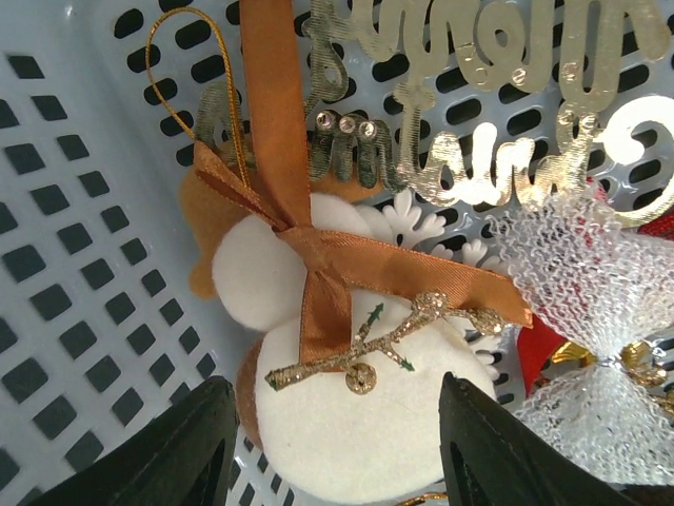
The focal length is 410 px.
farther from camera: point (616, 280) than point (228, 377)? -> No.
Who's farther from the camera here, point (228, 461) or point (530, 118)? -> Point (530, 118).
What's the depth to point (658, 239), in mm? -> 116 mm.
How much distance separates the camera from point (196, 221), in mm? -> 119 mm.
